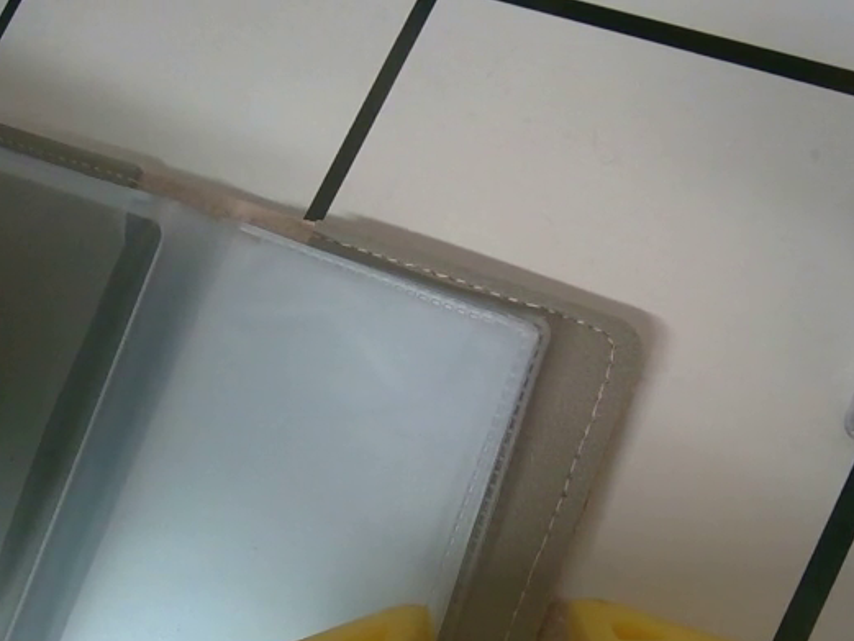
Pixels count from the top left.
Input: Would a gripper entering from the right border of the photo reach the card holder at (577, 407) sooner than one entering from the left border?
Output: Yes.
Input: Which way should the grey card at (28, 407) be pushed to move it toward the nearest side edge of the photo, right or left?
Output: Left.
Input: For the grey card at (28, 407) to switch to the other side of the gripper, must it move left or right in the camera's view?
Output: Right.
